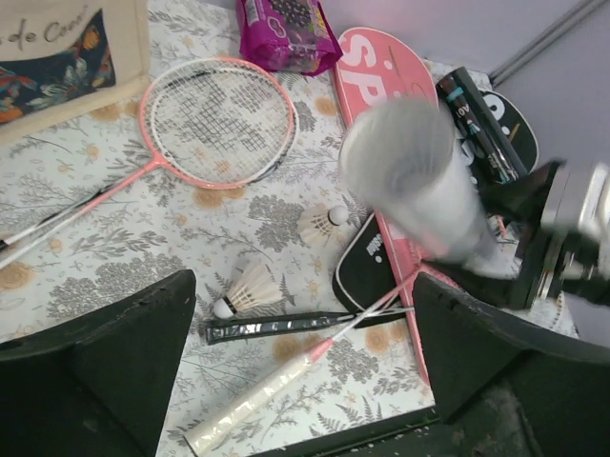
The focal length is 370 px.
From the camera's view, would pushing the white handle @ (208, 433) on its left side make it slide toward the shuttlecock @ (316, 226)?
yes

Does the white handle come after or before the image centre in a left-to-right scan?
before

